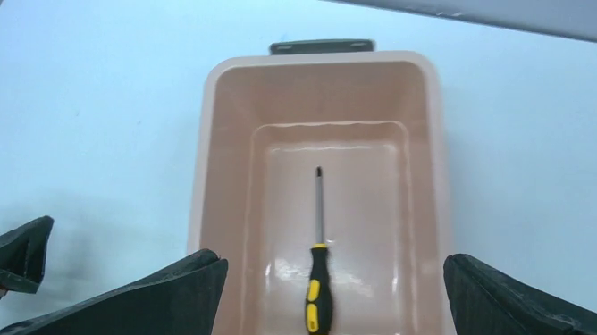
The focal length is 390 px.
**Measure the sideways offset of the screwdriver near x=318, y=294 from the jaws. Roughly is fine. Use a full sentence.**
For the fingers to line up with the screwdriver, the hand should shift 2 centimetres left.

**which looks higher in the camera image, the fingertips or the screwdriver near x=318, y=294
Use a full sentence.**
The fingertips are higher in the camera image.

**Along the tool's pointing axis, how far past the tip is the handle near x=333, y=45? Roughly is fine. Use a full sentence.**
Along the gripper's pointing direction, the handle near x=333, y=45 lies ahead of the fingertips by 28 centimetres.

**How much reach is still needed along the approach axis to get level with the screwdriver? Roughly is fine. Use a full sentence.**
Looking down the gripper's axis, the fingertips are behind the screwdriver by 12 centimetres.

